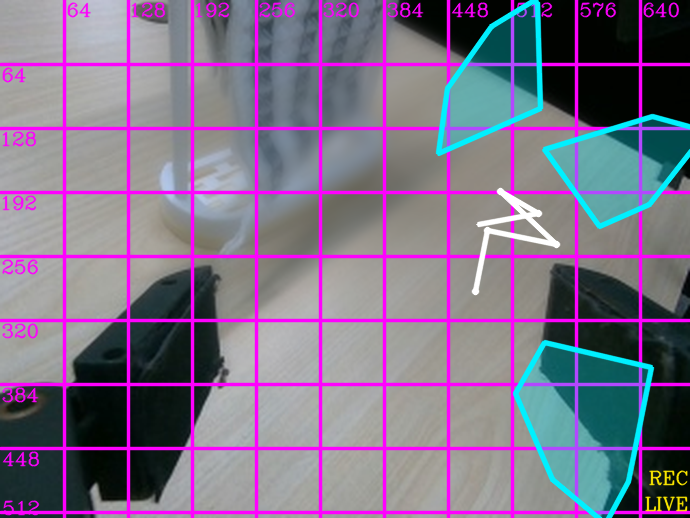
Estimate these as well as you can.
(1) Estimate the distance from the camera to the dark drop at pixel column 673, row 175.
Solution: 453 millimetres
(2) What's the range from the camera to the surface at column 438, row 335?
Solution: 263 millimetres
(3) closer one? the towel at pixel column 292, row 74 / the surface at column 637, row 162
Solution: The towel at pixel column 292, row 74
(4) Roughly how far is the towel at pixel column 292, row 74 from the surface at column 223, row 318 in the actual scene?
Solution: 127 millimetres
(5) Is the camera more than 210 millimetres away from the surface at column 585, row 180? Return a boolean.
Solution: True
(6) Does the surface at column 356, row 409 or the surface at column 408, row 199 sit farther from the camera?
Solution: The surface at column 408, row 199
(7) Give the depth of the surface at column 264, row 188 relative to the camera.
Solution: 233 millimetres
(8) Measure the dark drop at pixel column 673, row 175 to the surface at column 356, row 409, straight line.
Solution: 420 millimetres
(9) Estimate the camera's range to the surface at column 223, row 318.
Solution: 241 millimetres
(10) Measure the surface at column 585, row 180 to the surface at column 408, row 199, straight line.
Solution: 186 millimetres
